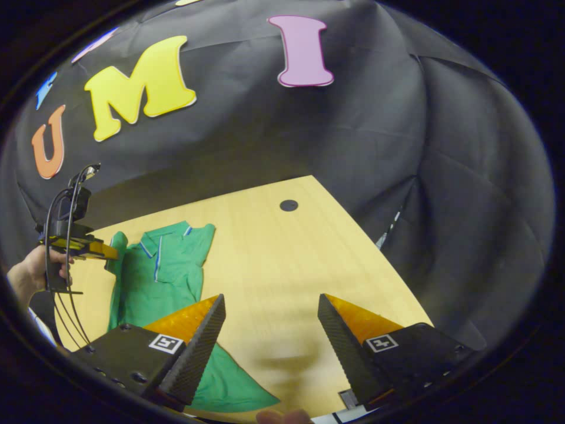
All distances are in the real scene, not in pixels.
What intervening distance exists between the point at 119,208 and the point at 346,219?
2.435 feet

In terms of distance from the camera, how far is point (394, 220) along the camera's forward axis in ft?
2.340

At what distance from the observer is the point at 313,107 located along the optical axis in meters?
0.441

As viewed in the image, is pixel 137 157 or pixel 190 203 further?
pixel 190 203

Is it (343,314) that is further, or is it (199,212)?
(199,212)

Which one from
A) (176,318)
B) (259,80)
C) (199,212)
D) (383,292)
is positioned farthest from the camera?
(199,212)

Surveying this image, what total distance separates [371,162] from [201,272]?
1.968 feet

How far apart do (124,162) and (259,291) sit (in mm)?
540

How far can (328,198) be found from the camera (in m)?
0.560

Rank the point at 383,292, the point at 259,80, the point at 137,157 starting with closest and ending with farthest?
1. the point at 383,292
2. the point at 259,80
3. the point at 137,157

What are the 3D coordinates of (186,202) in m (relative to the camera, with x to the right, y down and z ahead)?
(-0.328, -0.037, 0.585)

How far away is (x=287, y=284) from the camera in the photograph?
0.338 m

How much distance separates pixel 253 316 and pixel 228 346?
80 millimetres

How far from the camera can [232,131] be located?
1.446ft

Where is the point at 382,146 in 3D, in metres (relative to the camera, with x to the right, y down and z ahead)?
(0.318, -0.232, 0.502)

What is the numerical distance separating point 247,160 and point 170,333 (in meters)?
0.528

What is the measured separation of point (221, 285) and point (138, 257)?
0.283m

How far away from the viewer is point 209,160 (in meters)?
0.490

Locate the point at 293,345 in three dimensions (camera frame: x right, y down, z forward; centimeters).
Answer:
(2.2, 24.4, 23.2)

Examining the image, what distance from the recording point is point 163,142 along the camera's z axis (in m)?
0.401

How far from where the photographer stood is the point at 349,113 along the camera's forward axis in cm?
46.2

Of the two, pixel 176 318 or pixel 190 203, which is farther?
pixel 190 203

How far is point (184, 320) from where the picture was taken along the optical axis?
0.089 meters
